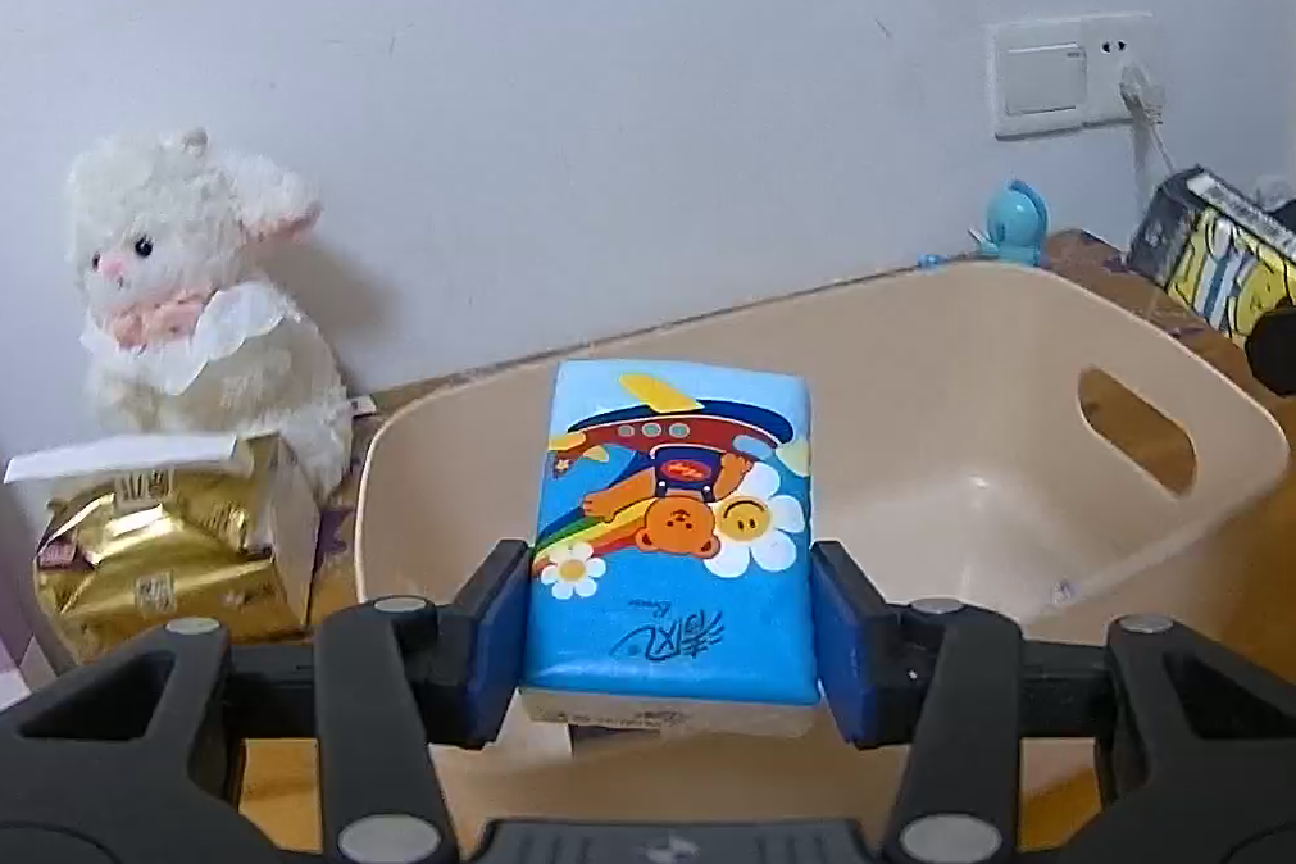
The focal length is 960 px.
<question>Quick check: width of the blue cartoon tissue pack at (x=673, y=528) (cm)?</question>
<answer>I'd put it at 4.2cm.</answer>
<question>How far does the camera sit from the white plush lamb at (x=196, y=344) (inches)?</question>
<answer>It's 18.2in away.</answer>
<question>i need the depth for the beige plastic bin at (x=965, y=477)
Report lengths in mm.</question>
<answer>Estimated at 451mm.</answer>
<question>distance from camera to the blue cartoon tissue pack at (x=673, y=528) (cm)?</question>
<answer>14.4cm or so.</answer>
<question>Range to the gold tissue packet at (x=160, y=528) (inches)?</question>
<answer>Roughly 16.3in from the viewpoint.</answer>
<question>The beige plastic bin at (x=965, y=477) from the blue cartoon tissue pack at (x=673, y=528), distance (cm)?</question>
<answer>Approximately 34.1cm.</answer>
